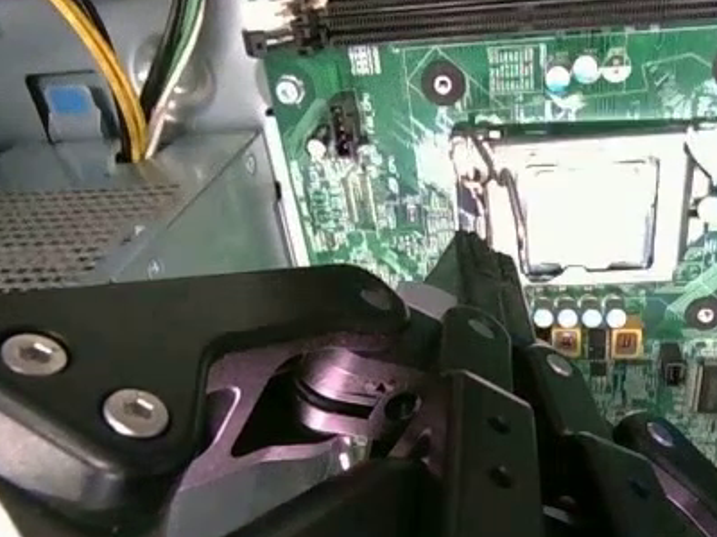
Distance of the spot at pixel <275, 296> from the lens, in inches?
About 4 inches

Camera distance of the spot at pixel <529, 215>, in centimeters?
About 20 centimeters

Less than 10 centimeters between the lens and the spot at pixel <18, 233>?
Nope

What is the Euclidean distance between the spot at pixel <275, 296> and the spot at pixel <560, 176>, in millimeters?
About 116 millimeters

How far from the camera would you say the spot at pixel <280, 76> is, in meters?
About 0.21 meters

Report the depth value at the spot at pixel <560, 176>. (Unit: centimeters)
About 19 centimeters

